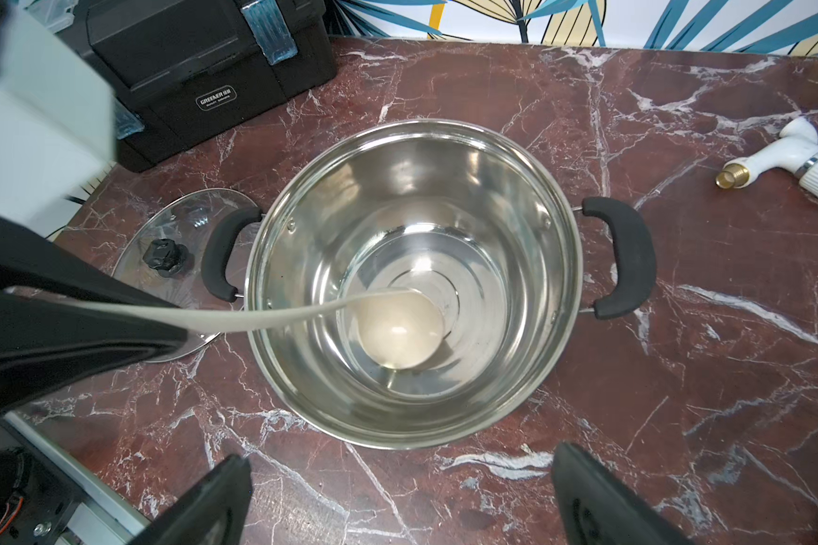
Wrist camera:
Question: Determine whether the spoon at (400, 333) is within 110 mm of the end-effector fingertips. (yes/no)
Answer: No

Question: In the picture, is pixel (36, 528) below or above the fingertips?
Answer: Below

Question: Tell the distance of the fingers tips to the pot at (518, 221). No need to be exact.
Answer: 23 cm

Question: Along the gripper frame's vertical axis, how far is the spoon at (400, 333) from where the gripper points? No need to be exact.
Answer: 9 cm down

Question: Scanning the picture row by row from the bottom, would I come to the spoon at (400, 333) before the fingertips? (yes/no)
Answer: No

